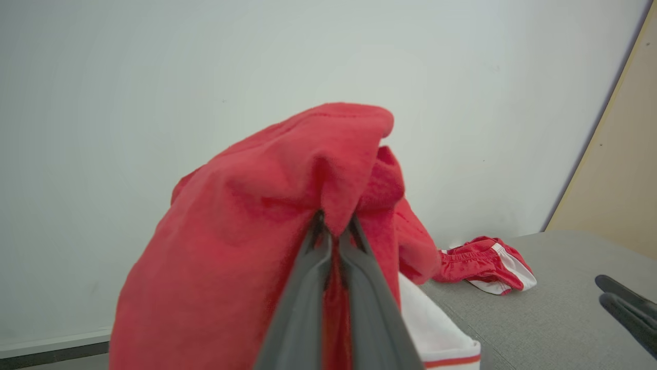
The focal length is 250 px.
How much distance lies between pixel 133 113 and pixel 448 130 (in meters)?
0.800

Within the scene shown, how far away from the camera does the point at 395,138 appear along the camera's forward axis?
700mm

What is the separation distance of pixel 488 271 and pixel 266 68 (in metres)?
0.596

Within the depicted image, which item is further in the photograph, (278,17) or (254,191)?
(278,17)

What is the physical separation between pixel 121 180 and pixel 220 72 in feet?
0.906

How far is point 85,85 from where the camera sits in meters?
0.384

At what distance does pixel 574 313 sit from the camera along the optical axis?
44.8 cm

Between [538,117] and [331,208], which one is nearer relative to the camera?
[331,208]

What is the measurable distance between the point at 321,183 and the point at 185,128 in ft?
1.593

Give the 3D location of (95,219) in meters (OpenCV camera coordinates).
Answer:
(-0.447, 0.044, 0.460)

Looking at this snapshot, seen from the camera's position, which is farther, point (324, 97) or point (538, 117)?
point (538, 117)

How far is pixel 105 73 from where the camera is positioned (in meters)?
0.390

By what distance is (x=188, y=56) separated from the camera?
43.2 cm

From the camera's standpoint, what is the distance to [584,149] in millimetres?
1221

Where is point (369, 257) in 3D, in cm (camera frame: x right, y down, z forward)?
(1.2, 1.9, 7.8)

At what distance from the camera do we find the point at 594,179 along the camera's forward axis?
1.105 meters

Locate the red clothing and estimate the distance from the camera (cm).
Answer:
(267,226), 9.7 cm

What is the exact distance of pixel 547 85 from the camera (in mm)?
888
